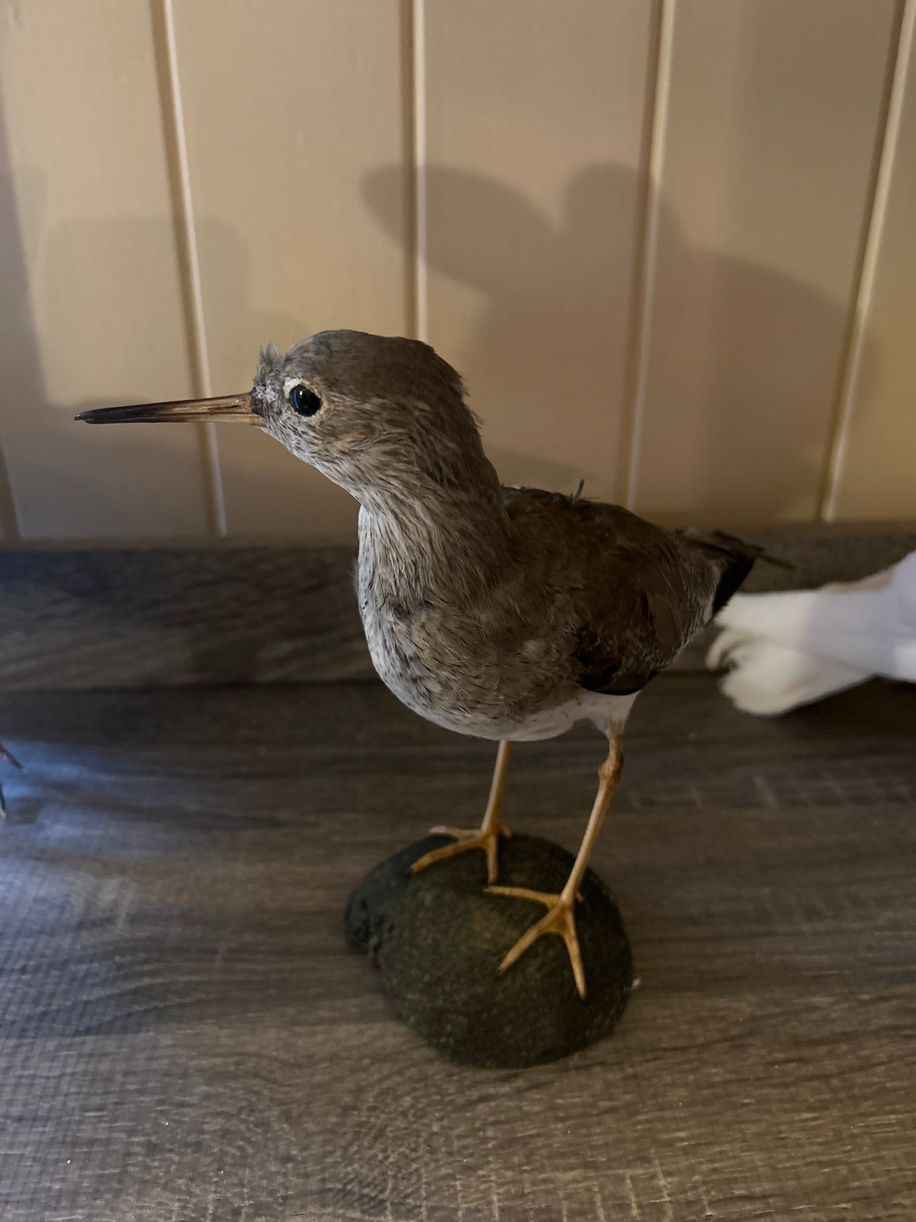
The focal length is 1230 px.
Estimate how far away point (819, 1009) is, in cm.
35.6
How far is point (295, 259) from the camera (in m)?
0.429
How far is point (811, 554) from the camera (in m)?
0.480
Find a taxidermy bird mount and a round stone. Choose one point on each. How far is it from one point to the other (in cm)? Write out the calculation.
Taxidermy bird mount: at (482, 581), depth ≈ 30.8 cm
Round stone: at (471, 945), depth ≈ 35.1 cm
Gap in the image plane ≈ 10.3 cm
Depth gap = 35.1 − 30.8 = 4.3 cm
Distance = √(gap in the image plane² + depth gap²) = √(10.3² + 4.3²) = 11.2 cm
